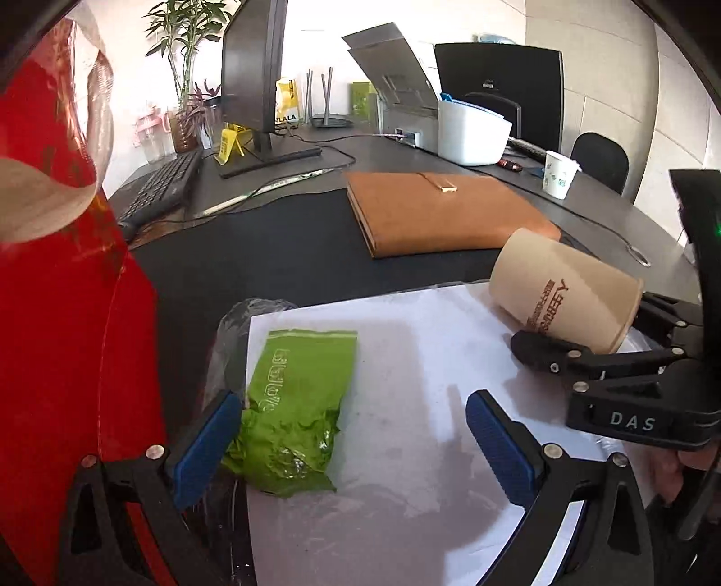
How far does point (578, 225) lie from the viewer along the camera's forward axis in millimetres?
319

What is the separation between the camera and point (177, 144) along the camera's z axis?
0.75 metres

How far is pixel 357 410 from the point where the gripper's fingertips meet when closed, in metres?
0.01

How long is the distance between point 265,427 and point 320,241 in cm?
18.0

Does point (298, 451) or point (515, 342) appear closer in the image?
point (298, 451)

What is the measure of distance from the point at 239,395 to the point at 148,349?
3.53 inches

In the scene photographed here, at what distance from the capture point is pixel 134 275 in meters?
0.17

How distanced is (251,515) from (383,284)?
170 millimetres

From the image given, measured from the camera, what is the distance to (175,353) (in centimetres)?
16.1

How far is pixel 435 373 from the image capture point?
14.4cm

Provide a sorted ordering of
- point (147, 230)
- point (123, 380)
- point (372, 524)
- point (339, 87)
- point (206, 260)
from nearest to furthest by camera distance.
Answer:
1. point (372, 524)
2. point (123, 380)
3. point (206, 260)
4. point (147, 230)
5. point (339, 87)

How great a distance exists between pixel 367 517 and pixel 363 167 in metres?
0.46

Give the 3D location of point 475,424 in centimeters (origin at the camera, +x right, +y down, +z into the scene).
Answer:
(5.0, 4.6, 10.0)

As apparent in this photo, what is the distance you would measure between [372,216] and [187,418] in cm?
20.5

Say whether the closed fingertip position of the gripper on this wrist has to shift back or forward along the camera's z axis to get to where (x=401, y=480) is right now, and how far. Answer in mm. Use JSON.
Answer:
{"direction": "back", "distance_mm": 25}

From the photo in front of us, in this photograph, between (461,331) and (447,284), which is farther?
(447,284)

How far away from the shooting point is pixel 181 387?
143mm

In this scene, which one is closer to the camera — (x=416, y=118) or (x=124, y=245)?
(x=124, y=245)

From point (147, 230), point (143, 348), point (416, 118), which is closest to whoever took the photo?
point (143, 348)

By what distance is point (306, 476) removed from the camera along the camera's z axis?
0.304ft

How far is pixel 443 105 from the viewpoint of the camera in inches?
15.40

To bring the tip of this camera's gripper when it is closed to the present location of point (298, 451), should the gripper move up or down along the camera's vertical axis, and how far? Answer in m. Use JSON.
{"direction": "down", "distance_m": 0.020}

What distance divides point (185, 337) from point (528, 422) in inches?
8.81

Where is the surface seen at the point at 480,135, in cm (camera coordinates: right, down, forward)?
(23.8, -33.5, 40.7)

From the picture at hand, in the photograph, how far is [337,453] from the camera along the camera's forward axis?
0.12 m

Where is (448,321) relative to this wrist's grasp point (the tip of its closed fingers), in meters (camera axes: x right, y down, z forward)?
(0.059, -0.029, 0.038)

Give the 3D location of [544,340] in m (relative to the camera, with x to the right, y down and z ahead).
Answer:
(0.102, 0.015, 0.124)
